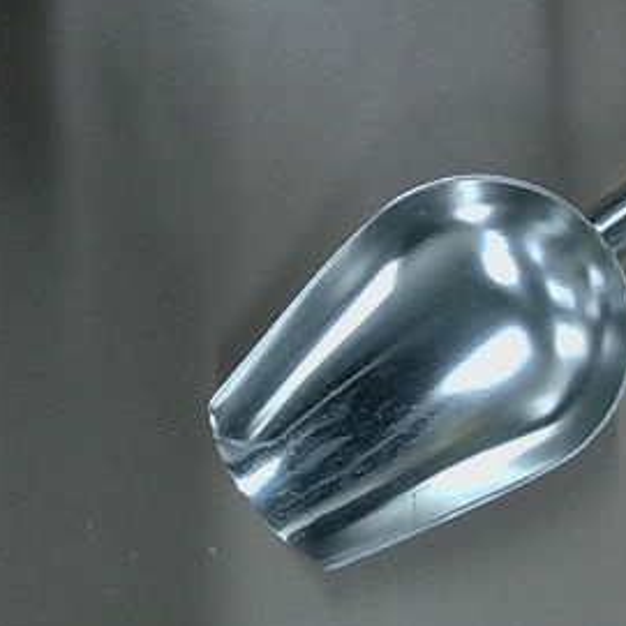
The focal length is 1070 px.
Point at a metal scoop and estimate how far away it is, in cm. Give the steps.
Pixel: (449, 361)
Edge pixels: (504, 177), (616, 401)
Size in pixels = sqrt((616 - 504)^2 + (401 - 177)^2) = 250 px
Actual size: about 7.9 cm
Distance = focal length * actual size / size in pixels = 1070 * 7.9 / 250 = 33.8 cm
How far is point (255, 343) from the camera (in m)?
0.379
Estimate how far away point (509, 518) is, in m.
0.378
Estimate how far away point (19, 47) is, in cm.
38.2
